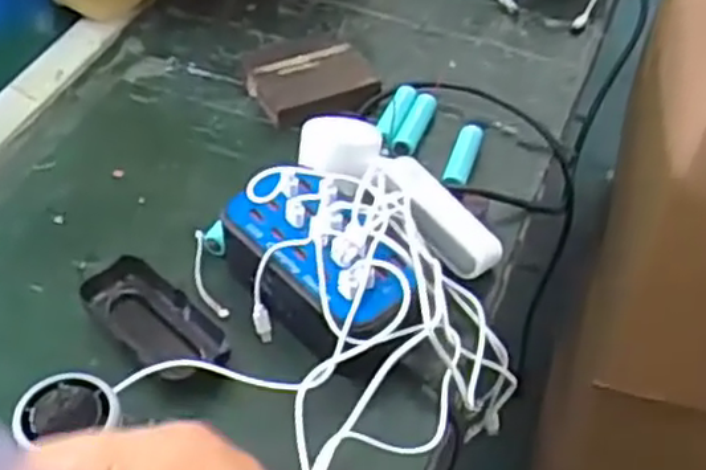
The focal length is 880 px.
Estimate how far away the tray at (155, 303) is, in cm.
57.8
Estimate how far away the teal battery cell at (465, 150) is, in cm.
68.5
